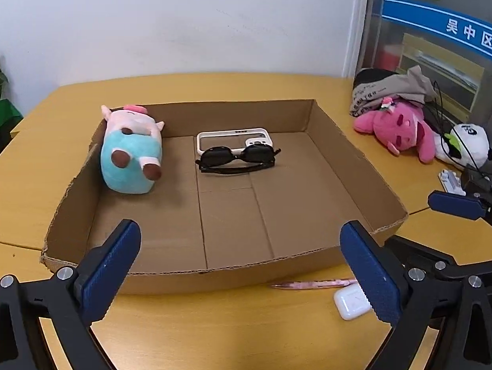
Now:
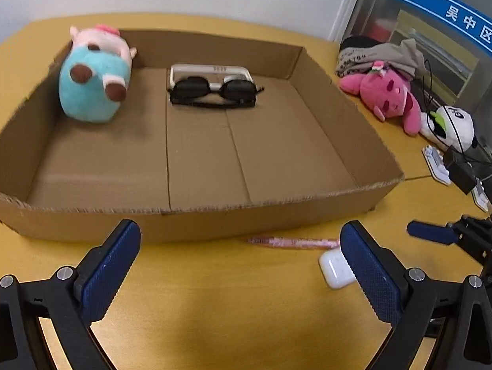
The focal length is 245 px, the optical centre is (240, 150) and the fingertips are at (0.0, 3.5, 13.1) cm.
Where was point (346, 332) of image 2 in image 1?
[359, 355]
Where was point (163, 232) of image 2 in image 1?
[202, 284]
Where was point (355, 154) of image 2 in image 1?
[367, 198]
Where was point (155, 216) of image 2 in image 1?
[194, 274]
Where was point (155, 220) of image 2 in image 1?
[194, 277]
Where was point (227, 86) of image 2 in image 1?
[248, 151]
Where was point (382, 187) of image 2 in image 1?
[388, 229]
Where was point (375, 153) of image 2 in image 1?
[382, 197]
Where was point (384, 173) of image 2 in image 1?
[391, 215]
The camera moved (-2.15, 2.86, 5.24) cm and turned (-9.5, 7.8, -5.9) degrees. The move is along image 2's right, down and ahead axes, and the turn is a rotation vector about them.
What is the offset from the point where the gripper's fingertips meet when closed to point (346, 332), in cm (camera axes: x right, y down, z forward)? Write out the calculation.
In image 1: (359, 355)
Lens distortion: too large to triangulate
Estimated depth ≈ 17.5 cm
Right of the camera ≈ 10.5 cm
Down from the camera ≈ 18.1 cm
Offset = (right, down, depth) − fingertips = (10.5, 18.1, 17.5) − (0.0, 3.5, 13.1) = (10.5, 14.6, 4.4) cm
Would closing now pinch that exact spot? no
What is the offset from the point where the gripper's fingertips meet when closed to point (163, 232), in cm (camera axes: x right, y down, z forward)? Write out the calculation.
In image 1: (202, 284)
Lens distortion: too large to triangulate
Estimated depth ≈ 18.2 cm
Right of the camera ≈ -6.2 cm
Down from the camera ≈ 6.6 cm
Offset = (right, down, depth) − fingertips = (-6.2, 6.6, 18.2) − (0.0, 3.5, 13.1) = (-6.2, 3.1, 5.1) cm
Would closing now pinch that exact spot? no
